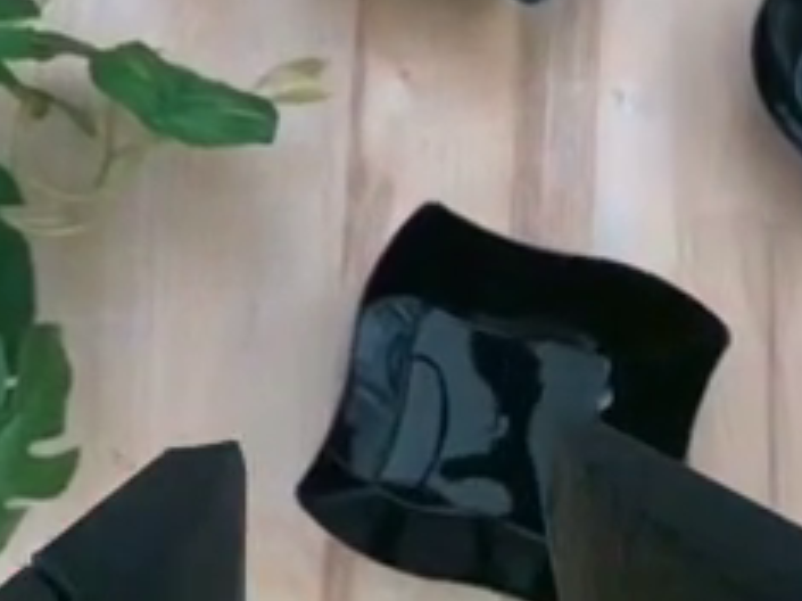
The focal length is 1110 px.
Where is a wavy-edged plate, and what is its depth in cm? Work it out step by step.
Location: (496, 397)
Opposite edges: (457, 582), (566, 255)
Size in pixels = sqrt((566 - 457)^2 + (582 - 255)^2) = 345 px
Real size ≈ 8.4 cm
Distance from the camera = focal length * real size / size in pixels = 1110 * 8.4 / 345 = 27.0 cm
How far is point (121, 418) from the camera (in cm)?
30.2
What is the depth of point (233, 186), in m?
0.317
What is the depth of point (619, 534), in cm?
8.6
